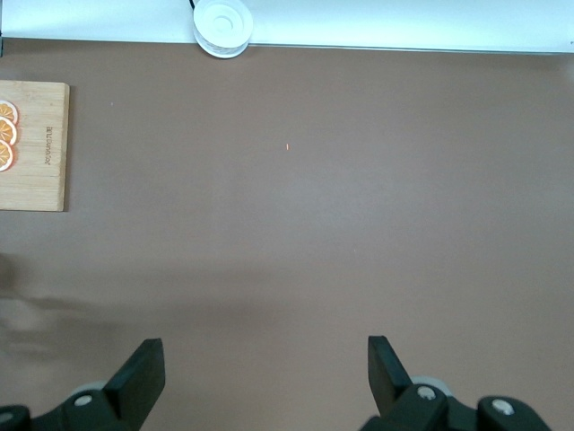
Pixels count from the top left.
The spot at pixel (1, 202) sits 0.63 metres from the camera.
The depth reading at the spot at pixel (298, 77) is 0.65 metres.
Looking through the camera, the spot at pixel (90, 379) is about 0.64 metres away.
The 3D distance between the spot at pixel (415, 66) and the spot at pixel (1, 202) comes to 0.81 metres.
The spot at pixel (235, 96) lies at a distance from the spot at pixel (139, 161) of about 0.22 metres.
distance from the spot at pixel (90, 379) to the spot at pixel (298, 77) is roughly 0.68 metres
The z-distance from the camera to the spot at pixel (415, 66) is 0.66 metres.
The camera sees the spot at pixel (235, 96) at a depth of 0.65 metres.
